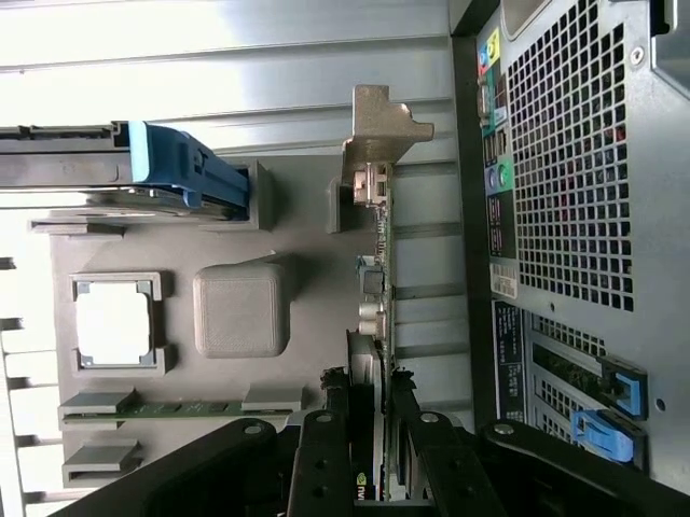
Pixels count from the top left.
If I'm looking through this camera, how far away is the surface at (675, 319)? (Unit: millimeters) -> approx. 120 mm
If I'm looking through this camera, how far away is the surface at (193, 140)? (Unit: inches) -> approx. 5.7 in
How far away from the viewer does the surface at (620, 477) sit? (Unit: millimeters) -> approx. 82 mm
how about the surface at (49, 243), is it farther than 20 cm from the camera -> yes
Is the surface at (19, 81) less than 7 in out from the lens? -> no
